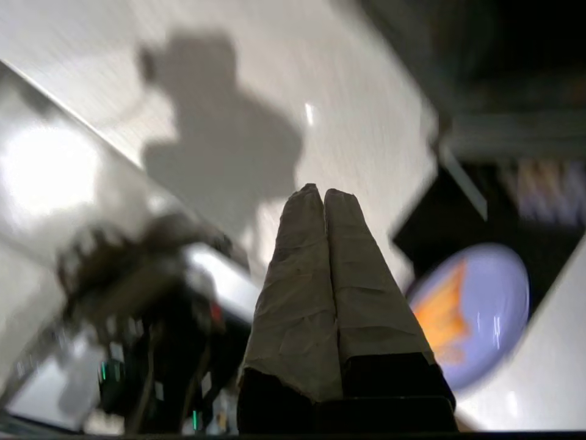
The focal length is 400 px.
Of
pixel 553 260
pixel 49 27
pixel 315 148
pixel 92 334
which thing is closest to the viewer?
pixel 49 27

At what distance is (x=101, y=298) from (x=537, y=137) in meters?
1.003

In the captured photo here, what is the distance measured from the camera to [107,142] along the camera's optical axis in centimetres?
31.2

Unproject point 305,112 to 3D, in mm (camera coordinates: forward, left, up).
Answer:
(380, -12, 102)

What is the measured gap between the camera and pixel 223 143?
0.351 metres

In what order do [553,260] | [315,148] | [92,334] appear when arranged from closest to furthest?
[315,148], [553,260], [92,334]

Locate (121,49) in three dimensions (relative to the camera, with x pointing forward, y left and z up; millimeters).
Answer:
(305, 133, 133)

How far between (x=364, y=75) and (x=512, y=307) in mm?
368

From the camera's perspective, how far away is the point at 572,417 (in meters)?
0.736

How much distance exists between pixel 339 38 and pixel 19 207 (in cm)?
104.1

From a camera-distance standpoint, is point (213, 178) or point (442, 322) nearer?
point (213, 178)

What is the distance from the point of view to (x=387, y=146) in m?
0.426

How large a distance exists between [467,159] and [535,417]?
1.725 ft

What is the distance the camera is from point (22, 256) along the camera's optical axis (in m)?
1.080

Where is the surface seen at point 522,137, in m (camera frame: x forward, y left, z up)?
(0.334, -0.191, 0.068)

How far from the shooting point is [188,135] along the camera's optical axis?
0.337m

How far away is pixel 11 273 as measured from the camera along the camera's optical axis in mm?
1078

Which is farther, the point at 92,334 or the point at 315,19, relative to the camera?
the point at 92,334

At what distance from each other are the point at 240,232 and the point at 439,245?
249 millimetres

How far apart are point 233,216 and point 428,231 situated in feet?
0.779

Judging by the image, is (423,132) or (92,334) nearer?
(423,132)

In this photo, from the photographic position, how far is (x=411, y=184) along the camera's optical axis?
0.447 metres

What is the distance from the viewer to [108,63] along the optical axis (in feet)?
0.993
